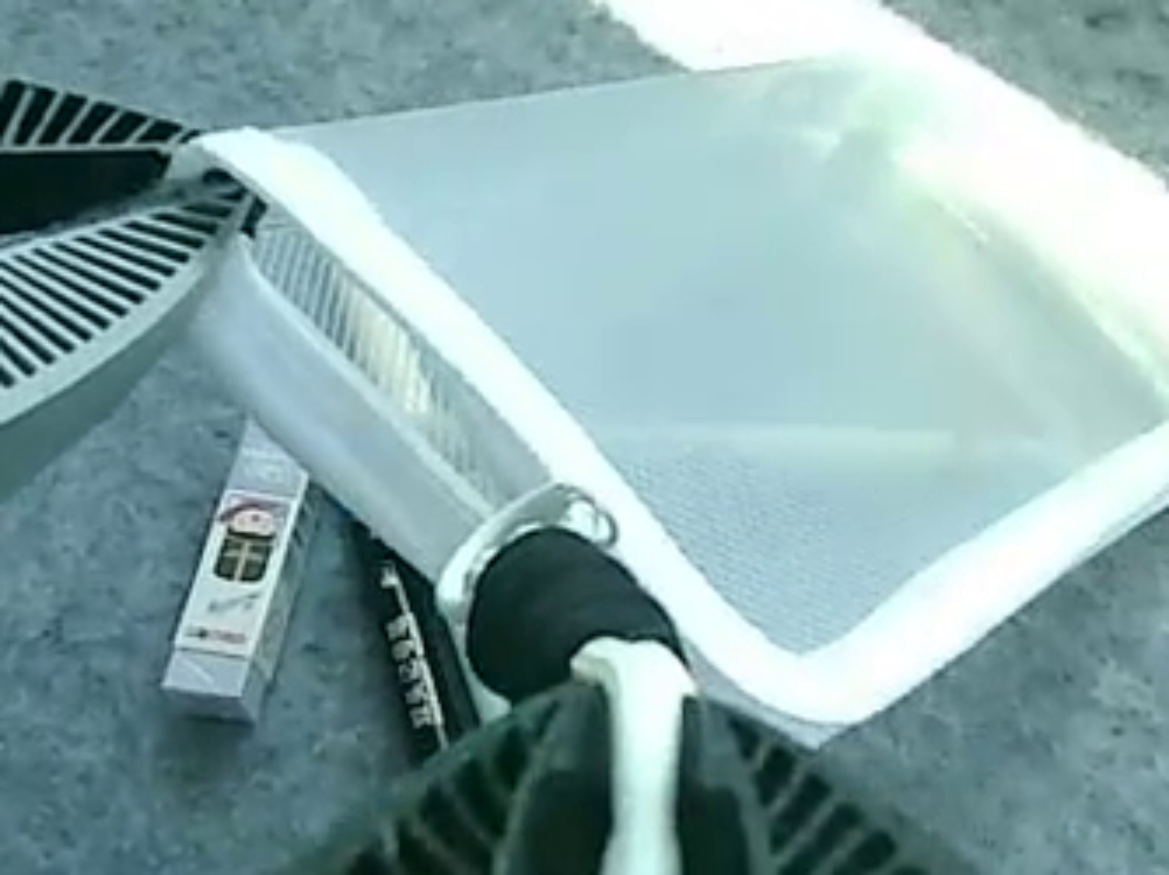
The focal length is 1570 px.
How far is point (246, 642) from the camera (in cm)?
30.3
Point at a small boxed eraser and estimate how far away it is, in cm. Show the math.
Position in the image: (236, 610)
Edges: (201, 562), (291, 591)
Size in the image = √((291 − 201)² + (591 − 562)²) = 95 px
Physical size ≈ 1.8 cm
Depth = focal length × physical size / size in the image = 1570 × 1.8 / 95 = 29.7 cm
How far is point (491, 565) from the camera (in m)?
0.18
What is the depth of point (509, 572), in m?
0.18
